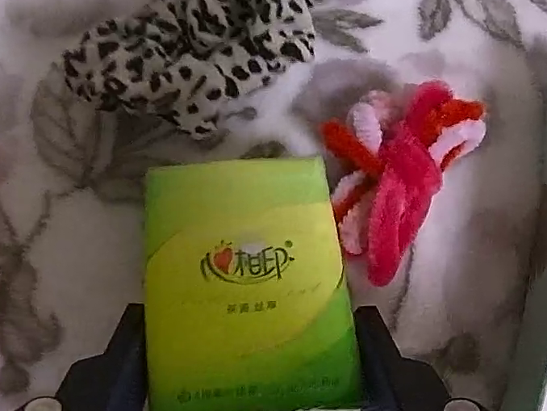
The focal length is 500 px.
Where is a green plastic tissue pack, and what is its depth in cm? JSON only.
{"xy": [244, 278], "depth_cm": 10.9}
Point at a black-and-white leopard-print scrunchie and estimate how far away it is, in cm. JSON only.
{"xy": [221, 30], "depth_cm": 14.4}
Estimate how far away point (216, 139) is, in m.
0.16
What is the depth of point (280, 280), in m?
0.11
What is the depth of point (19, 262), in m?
0.14
